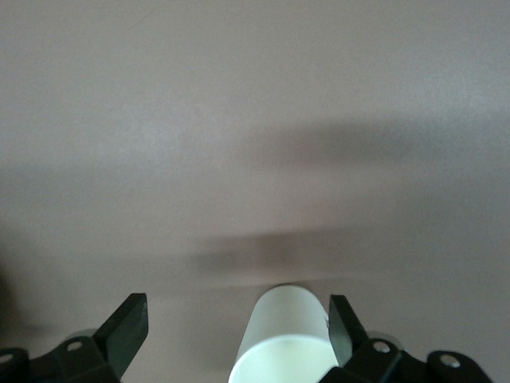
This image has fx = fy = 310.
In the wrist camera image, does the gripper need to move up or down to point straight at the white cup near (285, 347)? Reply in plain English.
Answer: The gripper should go down.
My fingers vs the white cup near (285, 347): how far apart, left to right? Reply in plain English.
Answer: My estimate is 26 mm to the right.
